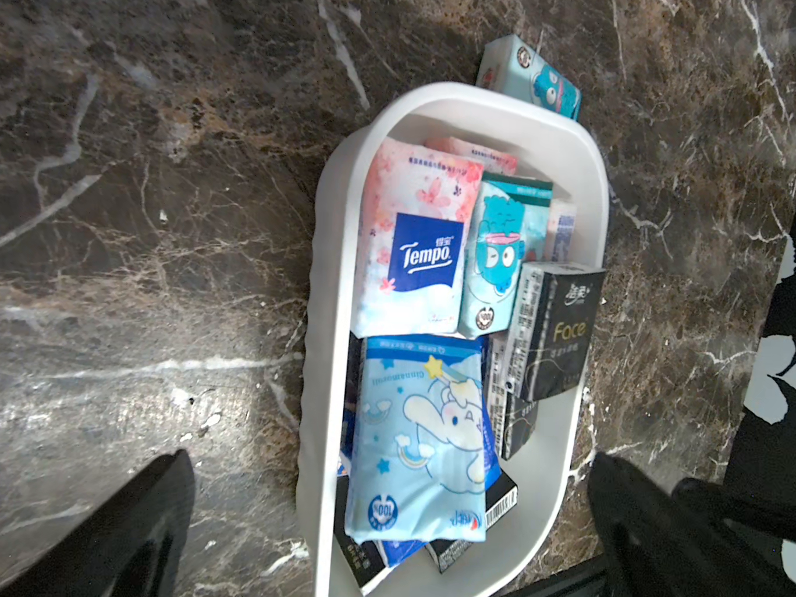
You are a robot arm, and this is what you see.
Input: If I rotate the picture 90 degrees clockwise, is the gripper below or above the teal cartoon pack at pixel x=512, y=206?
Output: Above
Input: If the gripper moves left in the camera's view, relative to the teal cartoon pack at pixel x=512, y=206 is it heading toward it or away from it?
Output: Away from it
